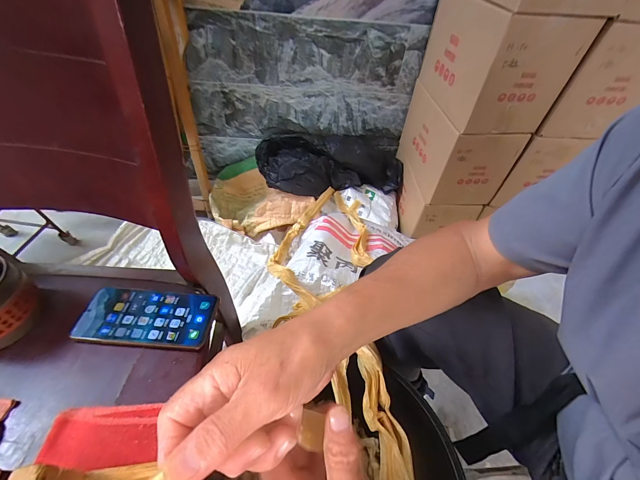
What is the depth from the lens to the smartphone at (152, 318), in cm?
37.2
